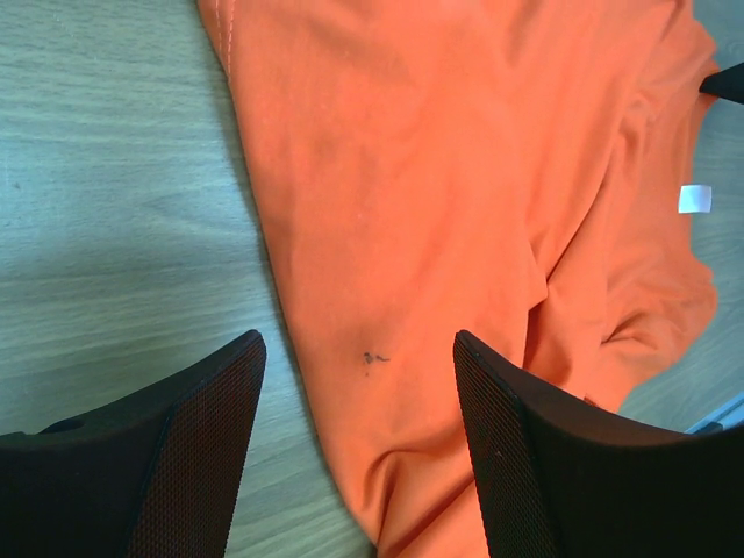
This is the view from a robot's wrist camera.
(1) How far do I need to slide sideways to line up with the fabric located at column 469, row 165? Round it.
Solution: right by 6 cm
